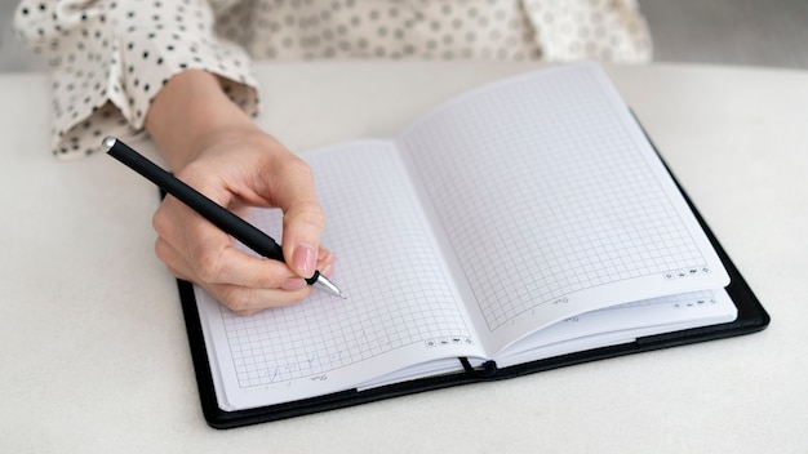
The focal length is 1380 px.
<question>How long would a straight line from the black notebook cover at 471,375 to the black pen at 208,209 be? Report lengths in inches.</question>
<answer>6.0 inches.</answer>
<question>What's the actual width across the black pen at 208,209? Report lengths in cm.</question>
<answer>0.8 centimeters.</answer>
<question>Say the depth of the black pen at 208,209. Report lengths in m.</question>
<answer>0.673 meters.</answer>
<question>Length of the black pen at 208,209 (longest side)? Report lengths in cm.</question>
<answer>13.9 centimeters.</answer>
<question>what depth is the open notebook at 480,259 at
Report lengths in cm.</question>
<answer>71.2 centimeters.</answer>
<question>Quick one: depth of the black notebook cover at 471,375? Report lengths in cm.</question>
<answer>67.3 centimeters.</answer>
